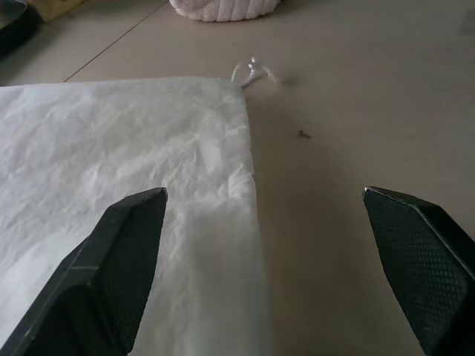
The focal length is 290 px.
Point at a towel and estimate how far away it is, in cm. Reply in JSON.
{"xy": [205, 10], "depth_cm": 26.5}
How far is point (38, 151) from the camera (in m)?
0.146
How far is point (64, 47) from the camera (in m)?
0.298
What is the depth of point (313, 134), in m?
0.158
